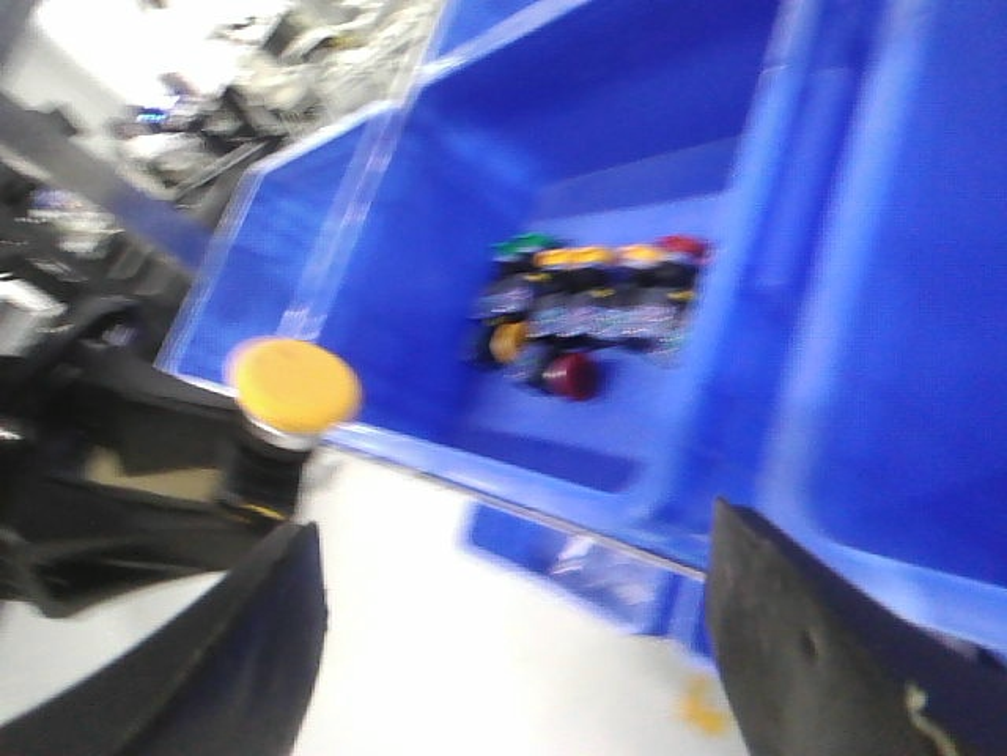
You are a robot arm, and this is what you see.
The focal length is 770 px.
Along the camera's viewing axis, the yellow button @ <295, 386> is 24 cm out.
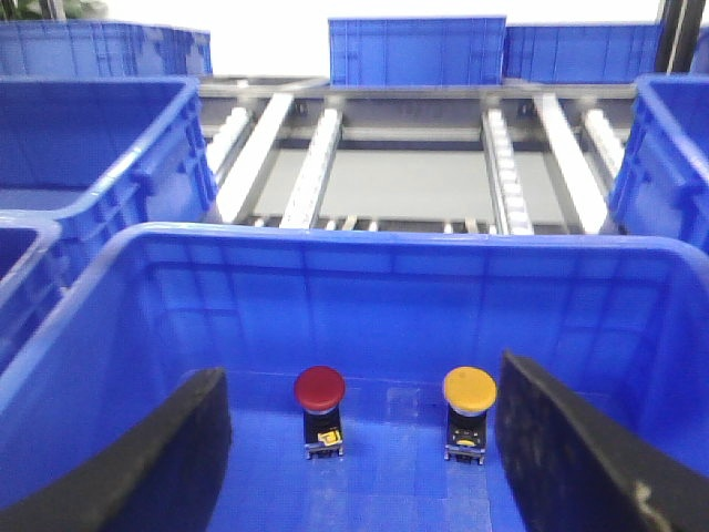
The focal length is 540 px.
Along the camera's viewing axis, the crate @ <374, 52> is 133 cm out.
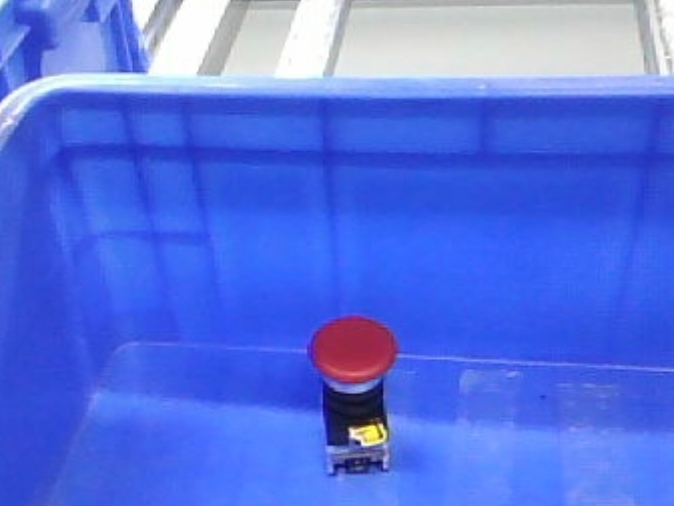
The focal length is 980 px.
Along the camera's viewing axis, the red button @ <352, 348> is 44 cm out.
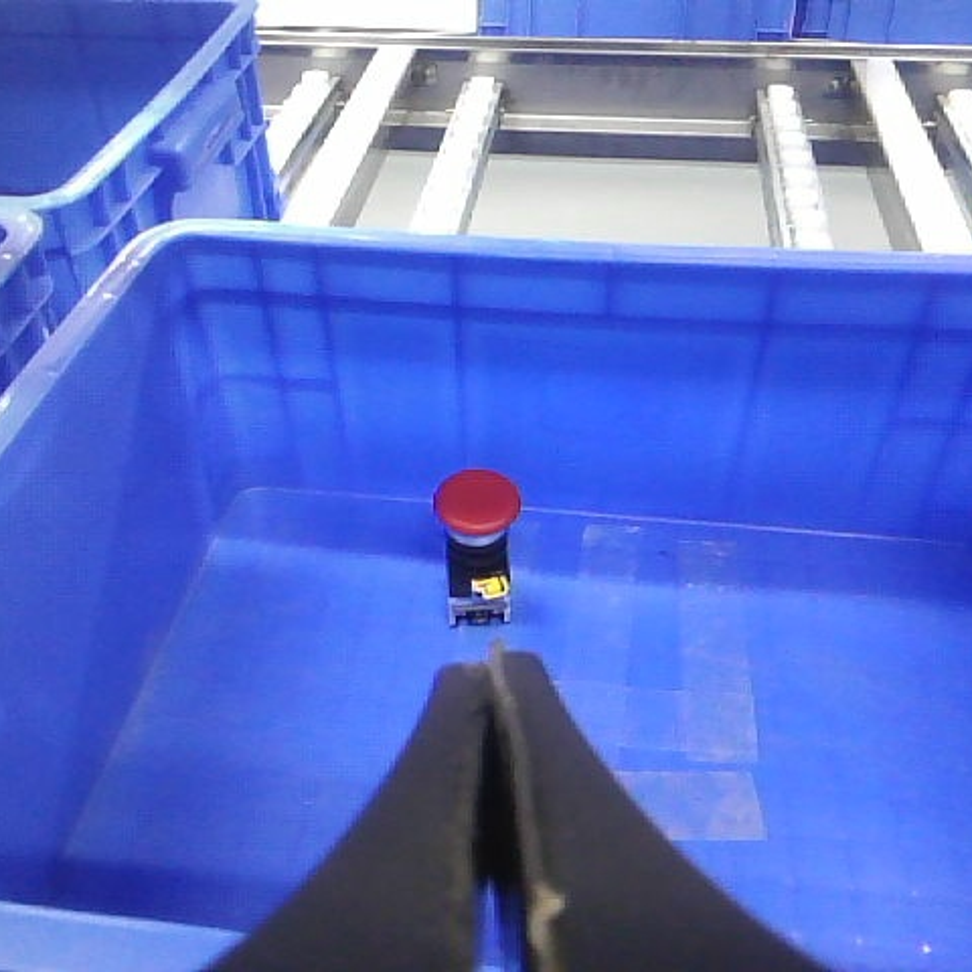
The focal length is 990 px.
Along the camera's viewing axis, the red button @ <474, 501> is 44 cm out.
